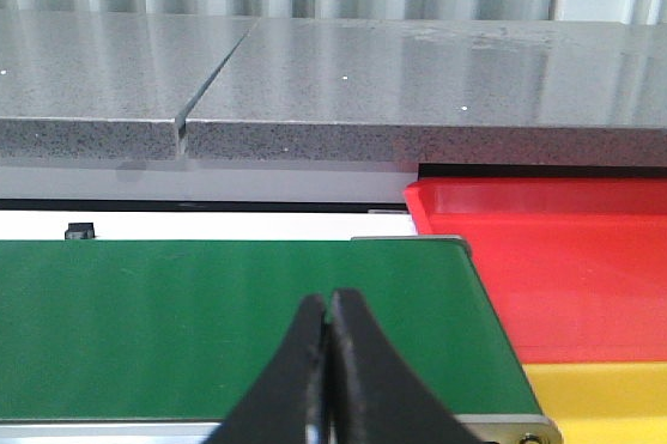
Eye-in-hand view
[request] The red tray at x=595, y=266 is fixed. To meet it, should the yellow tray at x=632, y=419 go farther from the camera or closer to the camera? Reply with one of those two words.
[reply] Farther
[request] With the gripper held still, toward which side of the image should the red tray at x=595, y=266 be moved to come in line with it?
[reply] Left
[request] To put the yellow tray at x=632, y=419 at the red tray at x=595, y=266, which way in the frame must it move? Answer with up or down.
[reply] Up
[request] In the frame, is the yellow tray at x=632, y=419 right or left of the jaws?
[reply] Right
